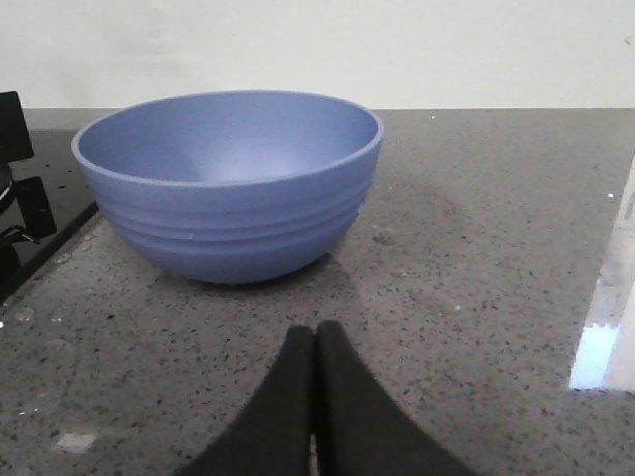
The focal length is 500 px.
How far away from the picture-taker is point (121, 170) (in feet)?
0.900

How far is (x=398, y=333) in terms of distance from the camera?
8.87 inches

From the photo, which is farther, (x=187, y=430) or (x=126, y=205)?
(x=126, y=205)

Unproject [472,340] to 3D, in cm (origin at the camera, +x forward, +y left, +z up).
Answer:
(22.1, -6.7, -4.4)

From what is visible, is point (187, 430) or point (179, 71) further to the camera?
point (179, 71)

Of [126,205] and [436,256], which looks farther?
[436,256]

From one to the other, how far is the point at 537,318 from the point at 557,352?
2.3cm

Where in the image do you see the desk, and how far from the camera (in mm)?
[479, 286], 256 mm

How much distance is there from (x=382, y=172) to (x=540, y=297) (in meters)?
0.174

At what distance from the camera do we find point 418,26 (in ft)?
1.669

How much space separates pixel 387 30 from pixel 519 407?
1.391ft

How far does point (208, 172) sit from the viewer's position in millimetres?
324

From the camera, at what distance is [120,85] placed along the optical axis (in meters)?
0.555

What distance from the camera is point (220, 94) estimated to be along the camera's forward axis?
31.8cm

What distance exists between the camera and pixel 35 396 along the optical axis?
0.648ft

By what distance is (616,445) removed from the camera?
174 millimetres

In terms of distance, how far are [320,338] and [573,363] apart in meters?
0.151

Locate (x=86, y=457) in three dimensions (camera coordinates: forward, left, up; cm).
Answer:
(17.3, 7.8, -7.4)
